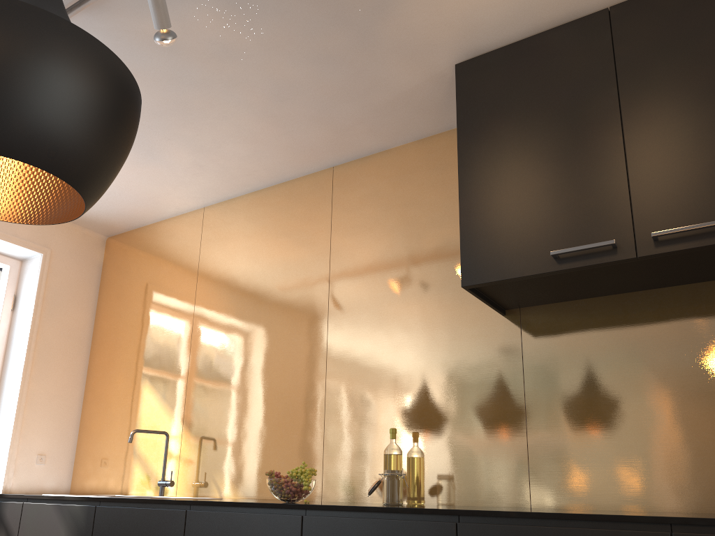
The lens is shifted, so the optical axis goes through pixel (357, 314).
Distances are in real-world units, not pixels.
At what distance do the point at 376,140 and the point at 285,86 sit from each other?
637 mm

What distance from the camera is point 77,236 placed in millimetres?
4564

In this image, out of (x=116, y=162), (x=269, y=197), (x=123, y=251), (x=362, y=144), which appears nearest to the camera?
(x=116, y=162)

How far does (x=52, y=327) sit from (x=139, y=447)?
1.10 metres

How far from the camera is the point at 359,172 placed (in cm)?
353

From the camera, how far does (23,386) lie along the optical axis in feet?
13.3

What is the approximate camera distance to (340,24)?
2.55m

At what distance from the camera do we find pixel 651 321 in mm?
2494

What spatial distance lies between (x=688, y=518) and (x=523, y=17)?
1.95 m

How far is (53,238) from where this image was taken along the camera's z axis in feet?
14.4

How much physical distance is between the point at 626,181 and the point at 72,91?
188 centimetres

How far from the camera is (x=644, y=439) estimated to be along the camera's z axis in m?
2.40

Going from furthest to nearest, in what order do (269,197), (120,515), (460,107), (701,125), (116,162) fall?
(269,197) > (120,515) > (460,107) > (701,125) > (116,162)

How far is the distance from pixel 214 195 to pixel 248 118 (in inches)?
37.2

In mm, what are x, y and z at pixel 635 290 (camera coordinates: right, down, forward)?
(1145, -98, 2541)

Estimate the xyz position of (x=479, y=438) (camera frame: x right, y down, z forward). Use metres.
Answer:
(0.55, 0.56, 2.76)

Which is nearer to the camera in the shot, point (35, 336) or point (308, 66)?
point (308, 66)

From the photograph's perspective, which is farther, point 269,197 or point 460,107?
point 269,197

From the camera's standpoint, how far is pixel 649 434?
2.40 metres

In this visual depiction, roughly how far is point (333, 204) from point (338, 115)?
0.57 m

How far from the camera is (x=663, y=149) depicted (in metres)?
2.16

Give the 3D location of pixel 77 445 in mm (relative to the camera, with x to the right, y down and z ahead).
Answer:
(-1968, 921, 4334)

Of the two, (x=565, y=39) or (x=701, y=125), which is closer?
(x=701, y=125)
